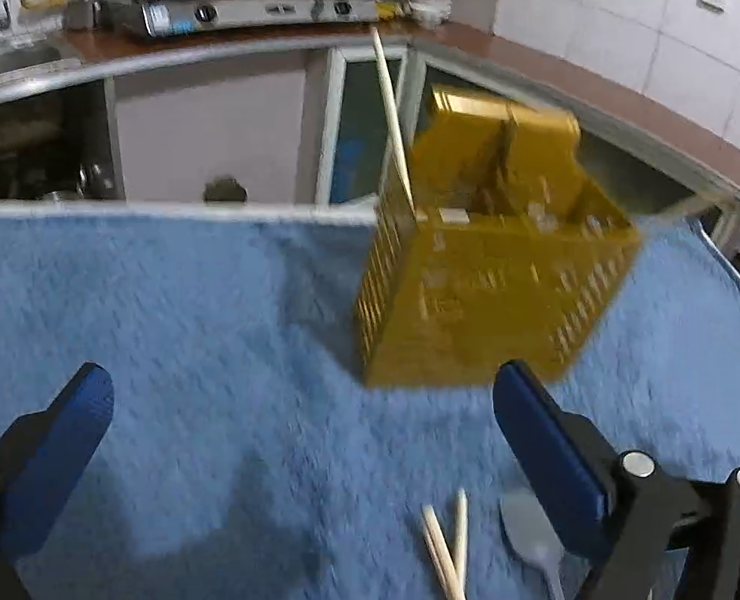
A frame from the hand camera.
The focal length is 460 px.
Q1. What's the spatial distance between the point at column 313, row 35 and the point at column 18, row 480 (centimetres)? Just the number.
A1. 116.3

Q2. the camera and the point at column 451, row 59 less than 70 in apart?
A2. Yep

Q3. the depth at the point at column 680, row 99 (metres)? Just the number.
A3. 1.214

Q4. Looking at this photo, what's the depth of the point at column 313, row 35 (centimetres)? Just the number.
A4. 100.1

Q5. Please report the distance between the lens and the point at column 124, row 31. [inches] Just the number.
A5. 35.3

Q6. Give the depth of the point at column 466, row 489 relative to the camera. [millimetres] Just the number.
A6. 250

